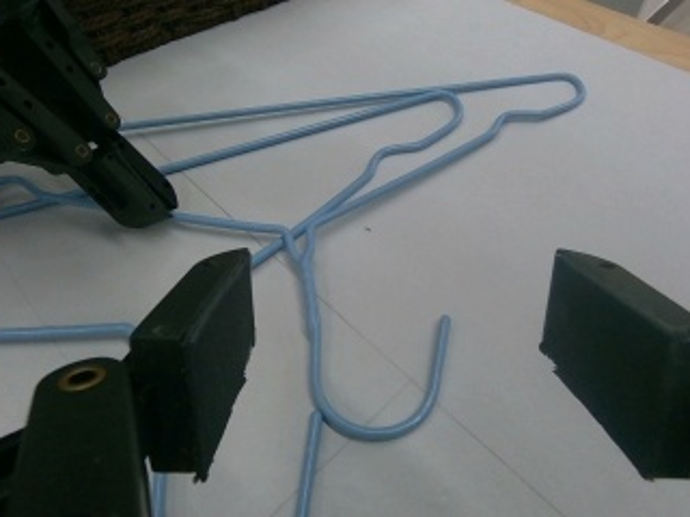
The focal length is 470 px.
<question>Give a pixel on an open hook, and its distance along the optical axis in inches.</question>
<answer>column 365, row 434, 7 inches</answer>
